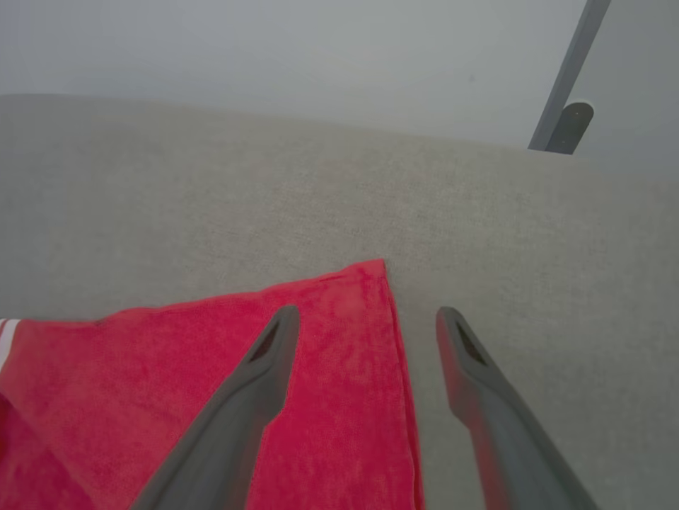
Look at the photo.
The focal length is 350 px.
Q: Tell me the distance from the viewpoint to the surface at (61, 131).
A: 40.3 cm.
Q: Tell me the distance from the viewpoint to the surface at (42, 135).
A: 40.4 cm.
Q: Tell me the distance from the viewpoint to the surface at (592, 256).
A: 25.8 cm.
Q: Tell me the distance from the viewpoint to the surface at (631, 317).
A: 23.4 cm.
